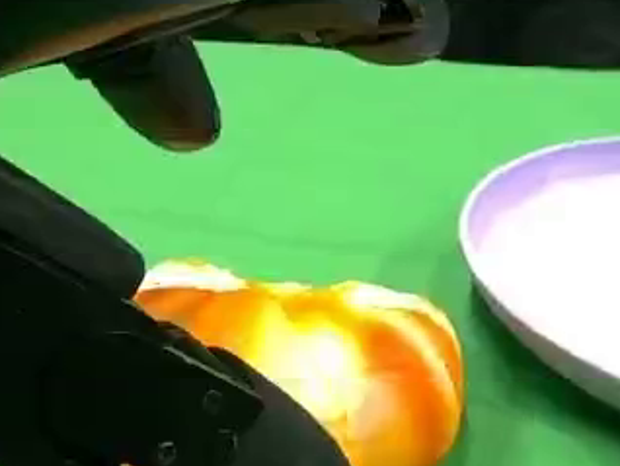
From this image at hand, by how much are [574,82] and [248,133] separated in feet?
0.77

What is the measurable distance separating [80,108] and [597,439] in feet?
1.35

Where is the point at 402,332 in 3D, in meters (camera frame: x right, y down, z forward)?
(0.023, 0.024, 0.190)

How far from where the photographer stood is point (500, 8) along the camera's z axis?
0.96 metres

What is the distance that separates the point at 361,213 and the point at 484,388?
13.3 centimetres

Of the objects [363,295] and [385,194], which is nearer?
[363,295]

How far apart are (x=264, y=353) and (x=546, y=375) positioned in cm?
10.3

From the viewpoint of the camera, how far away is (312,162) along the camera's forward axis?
40.8 centimetres

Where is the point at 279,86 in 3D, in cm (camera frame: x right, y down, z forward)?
(-2.2, -10.6, 54.9)

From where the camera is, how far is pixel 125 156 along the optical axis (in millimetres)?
427

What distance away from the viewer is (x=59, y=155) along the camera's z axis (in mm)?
434

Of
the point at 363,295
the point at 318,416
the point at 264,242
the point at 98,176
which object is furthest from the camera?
the point at 98,176

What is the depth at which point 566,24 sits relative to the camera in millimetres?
954

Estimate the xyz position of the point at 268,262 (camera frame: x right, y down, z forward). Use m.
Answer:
(-0.017, 0.011, 0.308)

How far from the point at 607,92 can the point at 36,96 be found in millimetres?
394

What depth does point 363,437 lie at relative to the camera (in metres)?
0.17

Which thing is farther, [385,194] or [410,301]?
[385,194]

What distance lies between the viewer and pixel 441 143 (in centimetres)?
43.1

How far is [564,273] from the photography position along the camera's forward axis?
278 mm

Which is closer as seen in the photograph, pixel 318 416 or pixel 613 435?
pixel 318 416

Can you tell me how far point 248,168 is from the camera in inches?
15.94

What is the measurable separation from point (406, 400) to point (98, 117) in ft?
1.22

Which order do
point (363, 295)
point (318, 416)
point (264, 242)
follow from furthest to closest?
point (264, 242)
point (363, 295)
point (318, 416)
